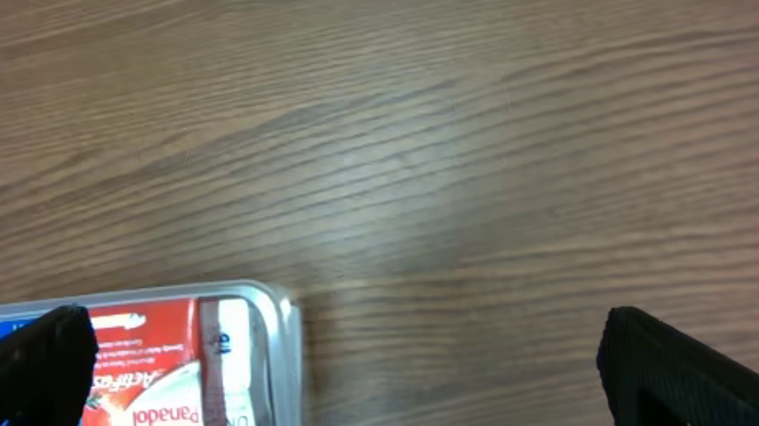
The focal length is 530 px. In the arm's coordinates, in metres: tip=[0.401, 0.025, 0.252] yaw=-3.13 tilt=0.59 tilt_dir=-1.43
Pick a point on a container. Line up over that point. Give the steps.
Container: pixel (197, 372)
Going straight down, the gripper lands at: (375, 255)
Offset right in the picture: about -0.093 m
Offset up in the picture: about -0.059 m
Picture right, in the arm's axes = (cos(yaw), sin(yaw)) = (cos(-3.13), sin(-3.13)) = (-1.000, -0.012)
Picture up, in the arm's axes = (-sin(yaw), cos(yaw)) = (0.012, -1.000)
Move = offset right * picture right + offset up * picture up = -0.093 * (-1.000, -0.012) + (-0.059) * (0.012, -1.000) = (0.092, 0.060) m
Goal = tip + move = (0.401, 0.025) + (0.092, 0.060) = (0.493, 0.085) m
Distance to move = sqrt(0.092^2 + 0.060^2) = 0.110 m
Lined up before moving (within 0.02 m)? 0.110 >= 0.02, so no
